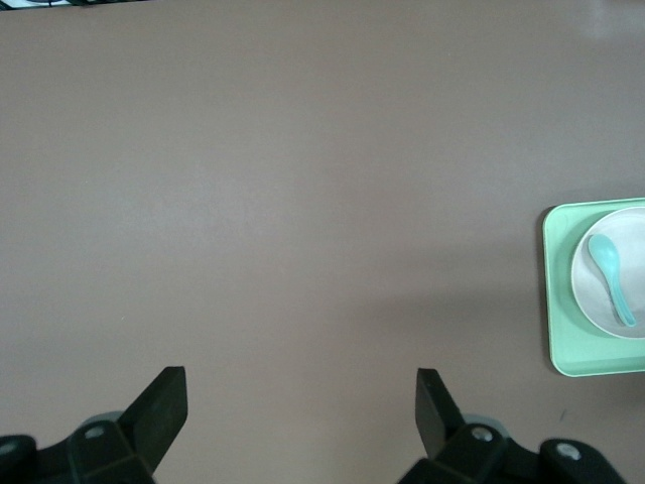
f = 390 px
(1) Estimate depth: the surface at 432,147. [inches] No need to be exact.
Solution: 23 in
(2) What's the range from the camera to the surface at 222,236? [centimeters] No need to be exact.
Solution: 59 cm
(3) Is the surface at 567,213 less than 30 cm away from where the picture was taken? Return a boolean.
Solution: false
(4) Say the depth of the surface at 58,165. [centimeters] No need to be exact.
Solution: 59 cm
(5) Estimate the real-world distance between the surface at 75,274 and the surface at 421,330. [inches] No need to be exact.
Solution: 21 in
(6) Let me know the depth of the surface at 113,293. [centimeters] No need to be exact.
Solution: 59 cm
